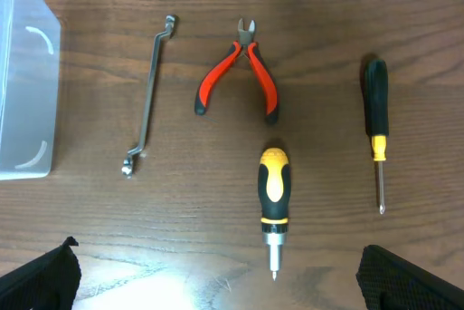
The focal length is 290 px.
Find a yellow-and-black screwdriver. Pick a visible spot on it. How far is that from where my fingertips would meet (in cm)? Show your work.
Where the fingertips would meet: at (215, 269), depth: about 9.5 cm
Yellow-and-black screwdriver: at (274, 180), depth: about 25.6 cm
Forward = object depth - fingertip depth = 25.6 - 9.5 = 16.1 cm
Right of the fingertips: about 5.1 cm
Down from the fingertips: about -1.8 cm
Total distance = sqrt(forward^2 + right^2 + down^2) = sqrt(16.1^2 + 5.1^2 + (-1.8)^2) = 17.0 cm
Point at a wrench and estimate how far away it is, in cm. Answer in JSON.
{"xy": [169, 23], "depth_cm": 29.6}
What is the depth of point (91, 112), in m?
0.292
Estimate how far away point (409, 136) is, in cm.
29.0
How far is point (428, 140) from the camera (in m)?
0.290
